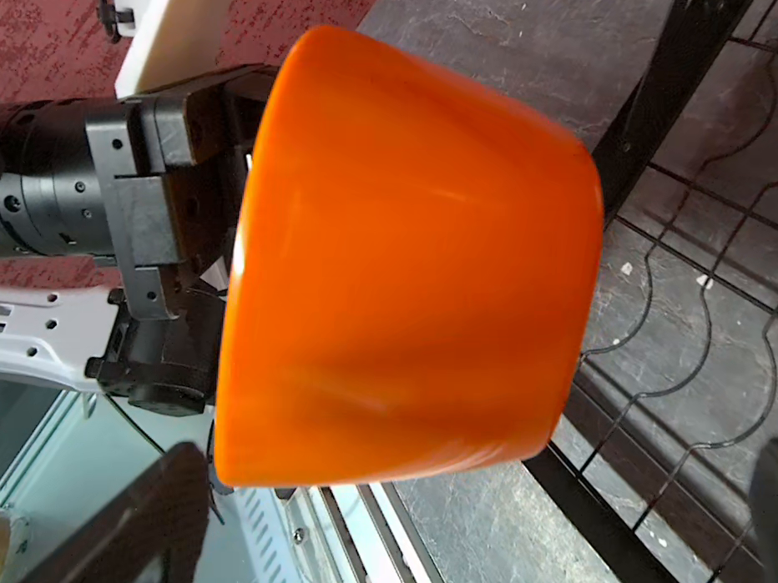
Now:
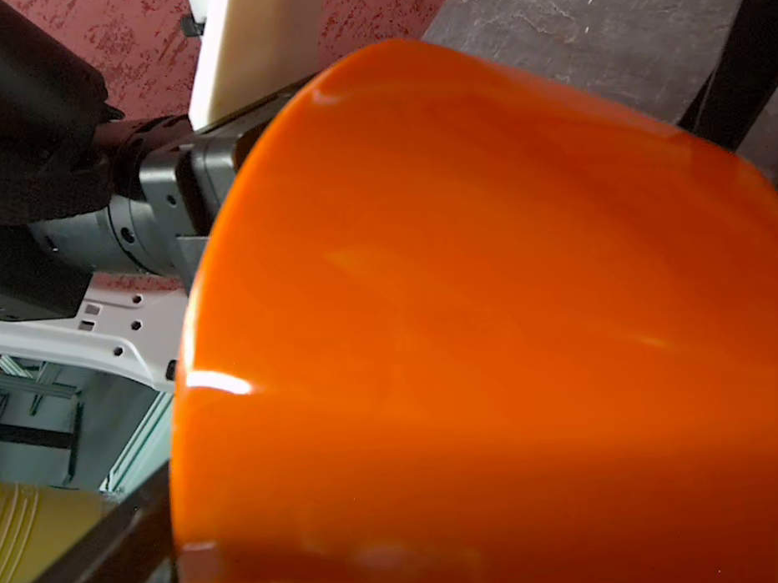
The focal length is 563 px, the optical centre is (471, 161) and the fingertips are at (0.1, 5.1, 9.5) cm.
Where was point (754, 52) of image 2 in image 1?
[675, 64]
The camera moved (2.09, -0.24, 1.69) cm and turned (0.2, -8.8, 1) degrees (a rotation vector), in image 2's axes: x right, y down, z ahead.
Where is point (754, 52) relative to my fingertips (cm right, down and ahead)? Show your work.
In image 1: (675, 64)
Lens distortion: small
Without the rotation = (675, 64) rotated by (-0.2, 8.8, -1) degrees = (777, 55)
Disparity in x = 777 - 754 = 23 px
Pixels from centre = 777 - 471 = 306 px
Depth = (focal length * move right - pixels from centre * move ahead) / disparity = (563 * 2.09 - 306 * 1.69) / 23 = (1176.67 - 517.14) / 23 = 659.53 / 23 = 28.7 cm
Right of the camera ~ 14.4 cm
Down from the camera ~ -5.2 cm
From the fingertips = (right, down, depth) - fingertips = (14.4, -5.2, 28.7) - (0.1, 5.1, 9.5) = (14.3, -10.3, 19.2) cm
Between the fingers? no
